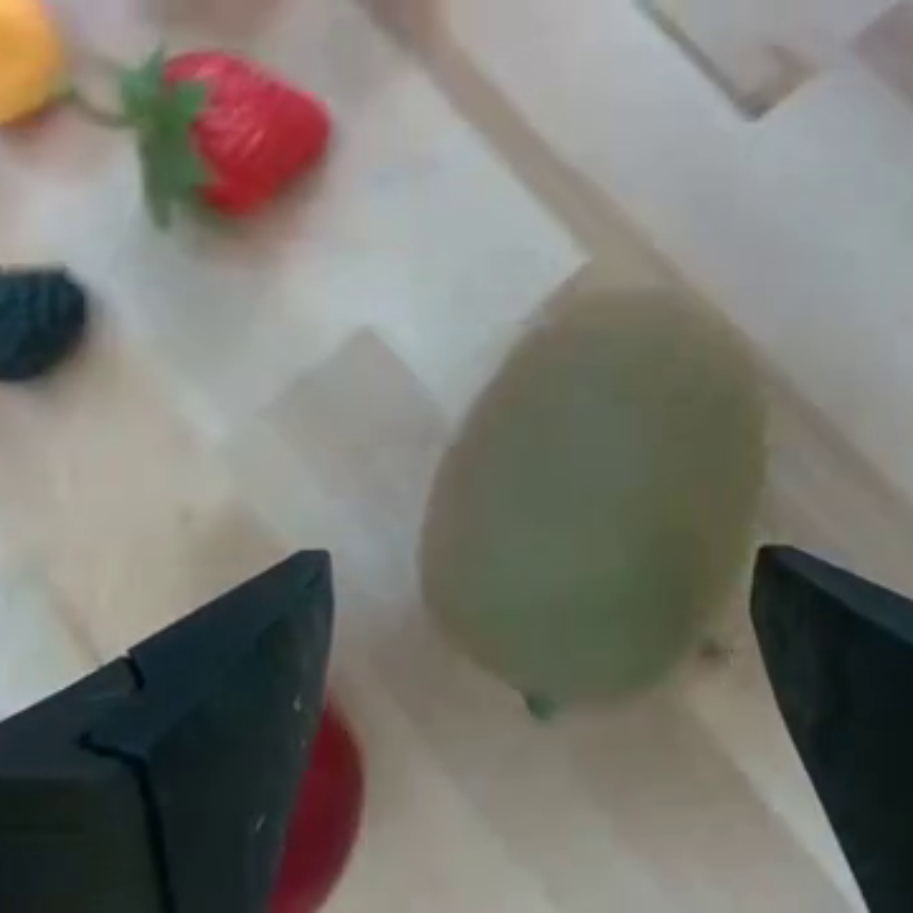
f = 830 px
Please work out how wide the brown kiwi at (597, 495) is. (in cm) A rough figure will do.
6

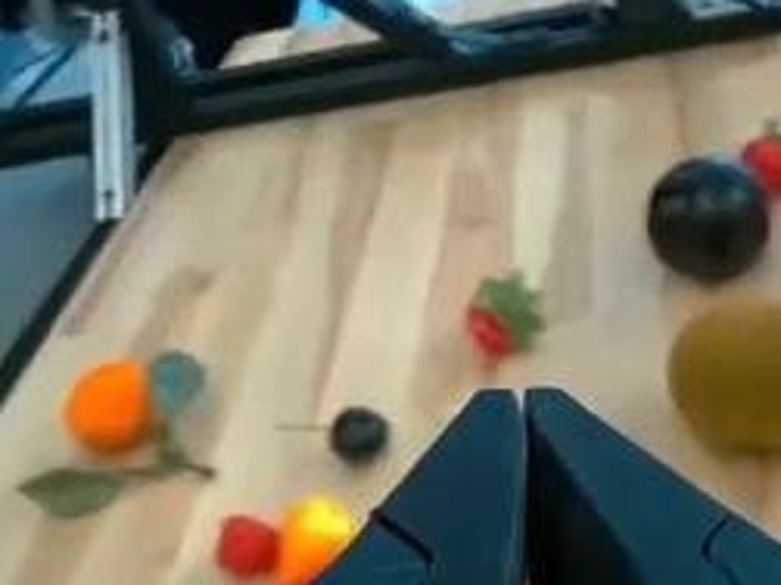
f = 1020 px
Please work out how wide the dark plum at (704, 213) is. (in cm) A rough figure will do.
6

